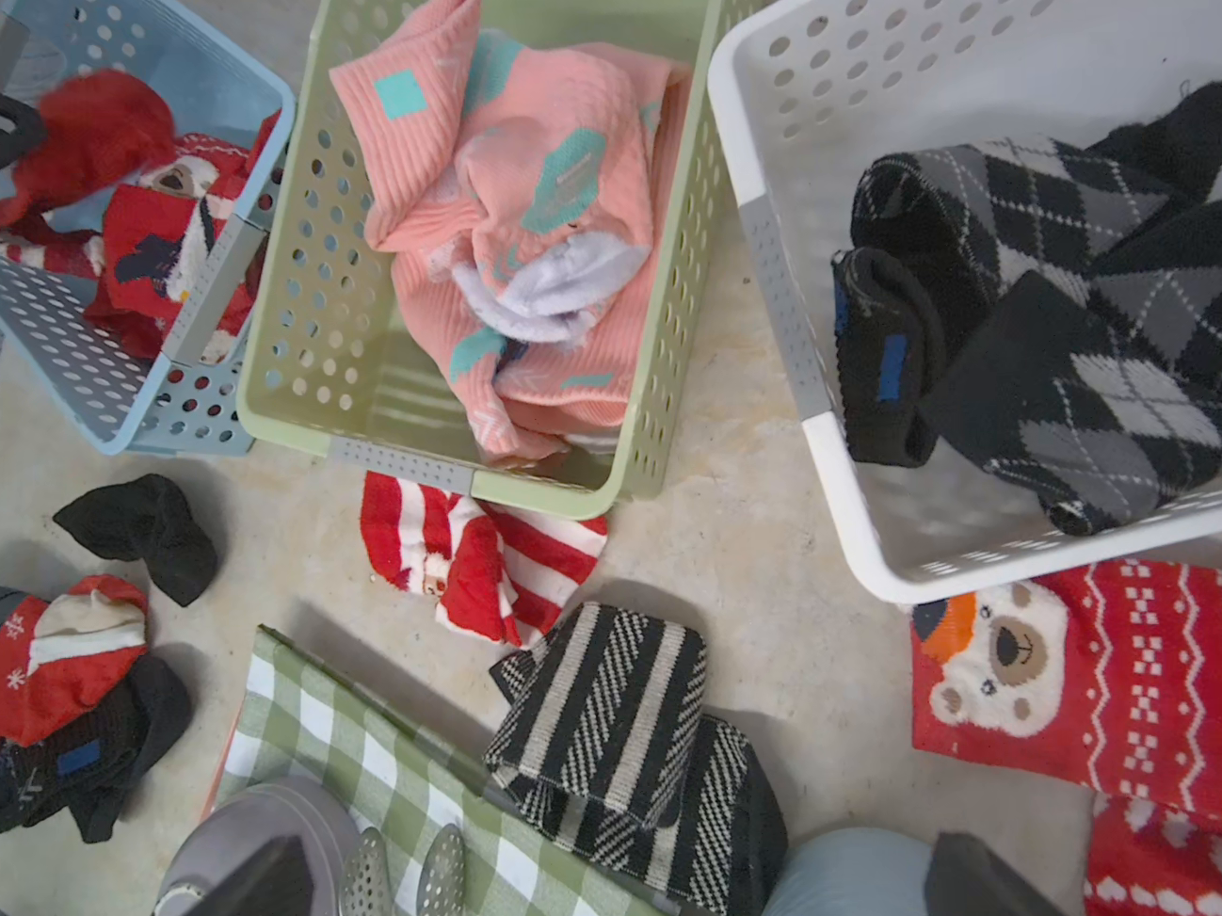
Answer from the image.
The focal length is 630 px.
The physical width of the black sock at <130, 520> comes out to 9.7 cm.
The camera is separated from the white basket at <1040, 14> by 26.7 cm.
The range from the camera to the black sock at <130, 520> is 42.2 cm.
